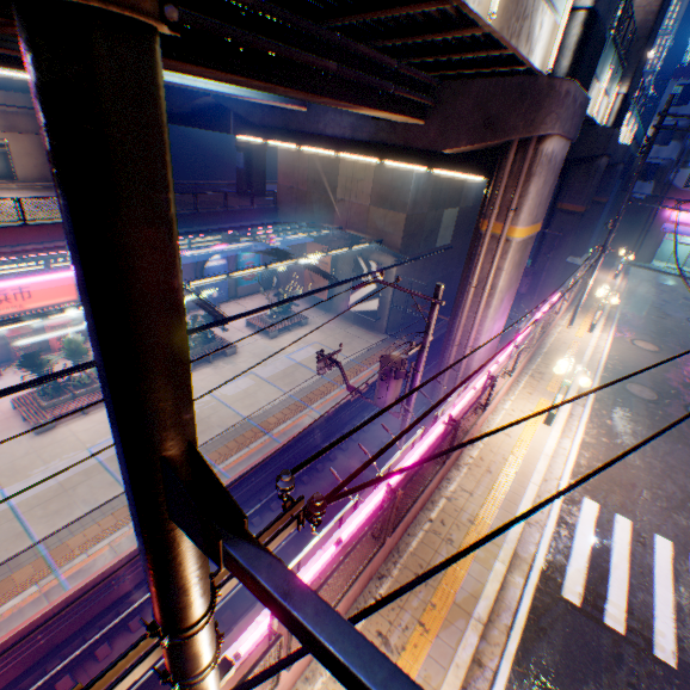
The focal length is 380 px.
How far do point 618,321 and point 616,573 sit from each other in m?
18.2

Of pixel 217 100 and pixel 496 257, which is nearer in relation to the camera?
pixel 496 257

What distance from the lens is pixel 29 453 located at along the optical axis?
16110mm

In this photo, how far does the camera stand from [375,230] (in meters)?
27.5

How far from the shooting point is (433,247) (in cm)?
3149

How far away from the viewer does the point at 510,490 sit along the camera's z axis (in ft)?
30.7

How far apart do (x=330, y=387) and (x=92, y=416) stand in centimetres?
1209

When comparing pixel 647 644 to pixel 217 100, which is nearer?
pixel 647 644

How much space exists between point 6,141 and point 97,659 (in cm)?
4074

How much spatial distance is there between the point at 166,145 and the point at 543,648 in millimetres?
8967

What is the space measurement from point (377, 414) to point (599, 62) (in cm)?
2021

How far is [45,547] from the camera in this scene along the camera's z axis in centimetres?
1283

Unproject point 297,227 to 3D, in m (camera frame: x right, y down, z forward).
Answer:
(-3.56, -8.95, 29.32)

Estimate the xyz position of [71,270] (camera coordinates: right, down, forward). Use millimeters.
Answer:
(-11204, -3046, 15853)

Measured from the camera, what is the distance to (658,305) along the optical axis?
25.6 meters

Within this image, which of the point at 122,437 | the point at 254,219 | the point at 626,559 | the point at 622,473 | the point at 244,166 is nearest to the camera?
the point at 122,437

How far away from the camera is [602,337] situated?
19.4m

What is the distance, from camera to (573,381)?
14572 millimetres

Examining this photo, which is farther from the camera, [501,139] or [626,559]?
[501,139]

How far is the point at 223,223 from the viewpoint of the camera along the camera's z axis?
28.8 meters

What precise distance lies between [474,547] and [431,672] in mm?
5508

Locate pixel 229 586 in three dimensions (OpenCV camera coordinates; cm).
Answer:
(-59, 123, 194)

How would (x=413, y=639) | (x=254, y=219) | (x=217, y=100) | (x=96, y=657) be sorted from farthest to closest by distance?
(x=254, y=219) → (x=217, y=100) → (x=96, y=657) → (x=413, y=639)
